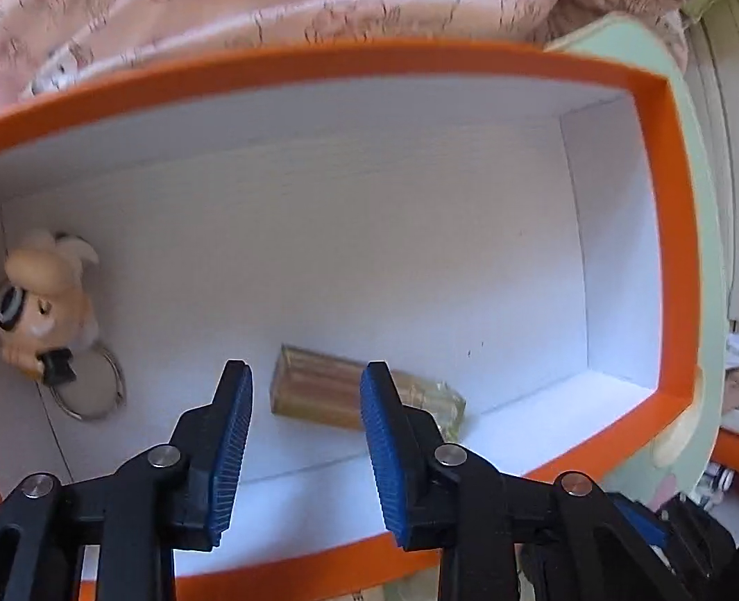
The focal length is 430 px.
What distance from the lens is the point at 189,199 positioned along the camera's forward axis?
0.420 feet

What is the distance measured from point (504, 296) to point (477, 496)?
4.46 inches

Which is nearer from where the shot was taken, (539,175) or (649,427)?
(649,427)

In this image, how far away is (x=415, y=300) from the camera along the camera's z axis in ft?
0.522

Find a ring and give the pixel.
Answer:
[96, 387]

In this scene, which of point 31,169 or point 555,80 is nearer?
point 31,169

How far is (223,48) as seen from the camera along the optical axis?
166 millimetres

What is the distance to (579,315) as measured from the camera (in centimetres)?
18.7

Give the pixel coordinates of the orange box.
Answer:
(675, 248)

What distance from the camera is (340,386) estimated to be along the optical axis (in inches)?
5.72

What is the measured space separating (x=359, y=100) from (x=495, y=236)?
3.31 inches

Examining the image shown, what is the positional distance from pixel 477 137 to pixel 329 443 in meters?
0.133

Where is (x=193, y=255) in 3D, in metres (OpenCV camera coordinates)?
(-0.058, -0.015, 0.131)

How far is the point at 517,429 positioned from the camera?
0.157m

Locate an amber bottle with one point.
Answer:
(352, 391)

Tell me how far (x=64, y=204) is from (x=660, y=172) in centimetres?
21.5

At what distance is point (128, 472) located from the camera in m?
0.067

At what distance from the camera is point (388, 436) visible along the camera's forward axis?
90mm

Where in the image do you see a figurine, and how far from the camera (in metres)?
[44, 307], 0.092 metres

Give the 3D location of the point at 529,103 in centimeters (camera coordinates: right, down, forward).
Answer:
(6.3, -7.1, 14.0)

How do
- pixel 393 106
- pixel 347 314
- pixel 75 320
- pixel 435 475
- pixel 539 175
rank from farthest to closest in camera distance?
pixel 539 175, pixel 347 314, pixel 393 106, pixel 75 320, pixel 435 475
